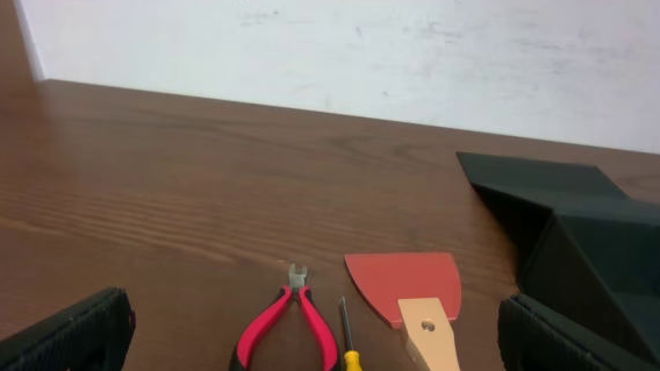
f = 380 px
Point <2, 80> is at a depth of 0.59m.
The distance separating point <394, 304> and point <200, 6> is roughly 0.52m.
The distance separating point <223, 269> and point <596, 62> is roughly 0.56m.
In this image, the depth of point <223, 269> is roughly 0.32m.
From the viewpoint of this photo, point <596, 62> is 0.53m away.
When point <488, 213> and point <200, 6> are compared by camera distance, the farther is point <200, 6>.
